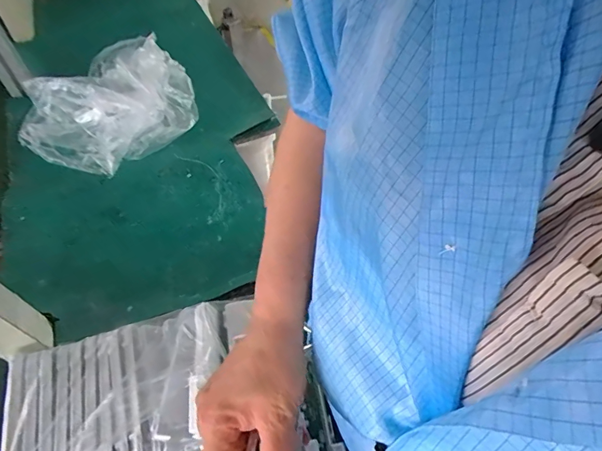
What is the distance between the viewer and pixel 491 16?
0.144 m

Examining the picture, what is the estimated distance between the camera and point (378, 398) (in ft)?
0.790

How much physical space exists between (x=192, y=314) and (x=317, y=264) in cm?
23.4

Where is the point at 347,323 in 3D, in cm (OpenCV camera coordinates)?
(3.0, 6.4, 26.2)

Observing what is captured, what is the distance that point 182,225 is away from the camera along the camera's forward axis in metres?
0.577

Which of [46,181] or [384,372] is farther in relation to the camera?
[46,181]

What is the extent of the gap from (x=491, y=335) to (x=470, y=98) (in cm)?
9.0

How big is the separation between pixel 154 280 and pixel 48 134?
0.362 meters

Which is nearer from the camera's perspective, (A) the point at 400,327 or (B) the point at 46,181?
(A) the point at 400,327

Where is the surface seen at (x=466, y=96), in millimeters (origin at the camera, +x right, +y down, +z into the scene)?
(63, -49, 152)

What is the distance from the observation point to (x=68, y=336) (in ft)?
1.501

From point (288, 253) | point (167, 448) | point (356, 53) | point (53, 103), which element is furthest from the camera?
point (53, 103)

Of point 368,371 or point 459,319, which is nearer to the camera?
point 459,319

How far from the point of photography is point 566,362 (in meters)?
0.117

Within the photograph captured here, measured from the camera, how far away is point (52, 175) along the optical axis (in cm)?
62.0

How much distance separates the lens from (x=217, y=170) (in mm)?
638

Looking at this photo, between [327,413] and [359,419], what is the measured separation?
0.551ft

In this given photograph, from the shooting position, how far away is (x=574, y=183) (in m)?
0.136

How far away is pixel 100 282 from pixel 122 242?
66 millimetres

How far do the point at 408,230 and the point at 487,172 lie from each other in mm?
43

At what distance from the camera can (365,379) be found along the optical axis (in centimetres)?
24.7

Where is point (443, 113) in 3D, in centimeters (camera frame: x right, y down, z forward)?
(5.6, -4.4, 15.8)

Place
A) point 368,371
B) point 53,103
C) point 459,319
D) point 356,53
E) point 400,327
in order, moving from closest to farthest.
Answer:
point 459,319 → point 400,327 → point 356,53 → point 368,371 → point 53,103
